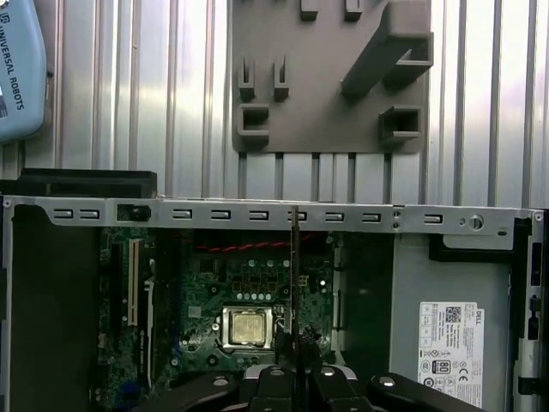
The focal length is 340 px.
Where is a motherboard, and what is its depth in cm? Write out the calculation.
Pixel: (187, 308)
Opposite edges: (99, 318), (331, 330)
Size in the image = sqrt((331 - 99)**2 + (330 - 318)**2) = 232 px
Actual size ~ 24.3 cm
Depth = focal length * actual size / size in the image = 340 * 24.3 / 232 = 35.6 cm
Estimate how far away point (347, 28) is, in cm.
36.1
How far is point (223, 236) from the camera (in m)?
0.353
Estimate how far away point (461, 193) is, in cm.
37.2
